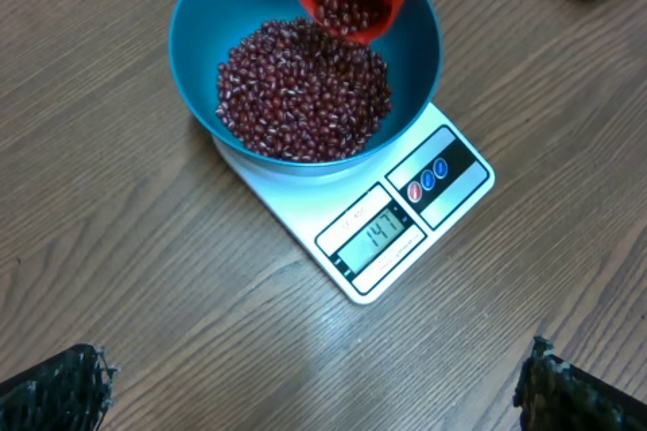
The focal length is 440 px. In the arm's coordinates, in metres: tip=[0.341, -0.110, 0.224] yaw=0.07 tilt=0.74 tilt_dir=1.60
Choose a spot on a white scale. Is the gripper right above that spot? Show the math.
White scale: at (367, 214)
Where the gripper would land: (303, 351)
Error right in the picture ≈ 0.045 m
Error up in the picture ≈ 0.098 m
Picture right, in the arm's axes = (cos(yaw), sin(yaw)) = (cos(0.07), sin(0.07)) = (0.998, 0.070)
Picture up, in the arm's axes = (-sin(yaw), cos(yaw)) = (-0.070, 0.998)
Move = error right × picture right + error up × picture up = 0.045 × (0.998, 0.070) + 0.098 × (-0.070, 0.998) = (0.038, 0.101) m
New position = tip + move = (0.341, -0.110) + (0.038, 0.101) = (0.379, -0.009) m
Length of the move = √(0.038² + 0.101²) = 0.108 m
Lined up (within 0.02 m)? 0.108 ≥ 0.02, so no
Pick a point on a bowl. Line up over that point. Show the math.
Bowl: at (227, 2)
Where the gripper would land: (303, 351)
Error right in the picture ≈ -0.058 m
Error up in the picture ≈ 0.234 m
Picture right, in the arm's axes = (cos(yaw), sin(yaw)) = (cos(0.07), sin(0.07)) = (0.998, 0.070)
Picture up, in the arm's axes = (-sin(yaw), cos(yaw)) = (-0.070, 0.998)
Move = error right × picture right + error up × picture up = -0.058 × (0.998, 0.070) + 0.234 × (-0.070, 0.998) = (-0.074, 0.229) m
New position = tip + move = (0.341, -0.110) + (-0.074, 0.229) = (0.267, 0.119) m
Length of the move = √((-0.074)² + 0.229²) = 0.241 m
Lined up before the move (within 0.02 m)? 0.241 ≥ 0.02, so no
